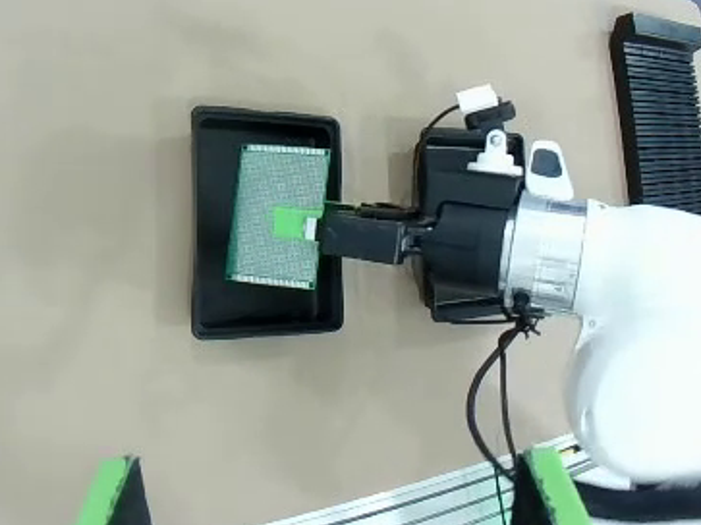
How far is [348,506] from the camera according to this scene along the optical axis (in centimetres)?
81.2

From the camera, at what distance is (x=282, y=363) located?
2.025 ft

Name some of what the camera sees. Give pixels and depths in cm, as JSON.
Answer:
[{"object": "tray", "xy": [211, 226], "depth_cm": 58.2}, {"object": "board", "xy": [282, 217], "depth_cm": 54.1}]

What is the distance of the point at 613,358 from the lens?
431 millimetres

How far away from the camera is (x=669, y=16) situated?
0.932 meters

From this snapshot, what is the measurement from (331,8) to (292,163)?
196 millimetres

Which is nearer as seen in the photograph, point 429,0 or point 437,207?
point 437,207

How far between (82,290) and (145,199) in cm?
9.1

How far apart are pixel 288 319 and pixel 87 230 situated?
19.0cm

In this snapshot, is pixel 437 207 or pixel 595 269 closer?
pixel 595 269

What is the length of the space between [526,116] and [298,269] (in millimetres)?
369

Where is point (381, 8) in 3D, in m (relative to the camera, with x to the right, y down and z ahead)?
(0.032, -0.256, 0.670)

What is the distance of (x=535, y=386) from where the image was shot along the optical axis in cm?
77.8

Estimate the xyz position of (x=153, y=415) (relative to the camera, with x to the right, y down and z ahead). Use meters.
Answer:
(-0.164, 0.129, 0.557)

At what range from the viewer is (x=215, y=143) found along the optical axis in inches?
22.99

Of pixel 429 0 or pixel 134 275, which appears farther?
pixel 429 0

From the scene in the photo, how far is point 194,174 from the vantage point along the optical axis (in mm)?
545

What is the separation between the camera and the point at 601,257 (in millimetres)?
445
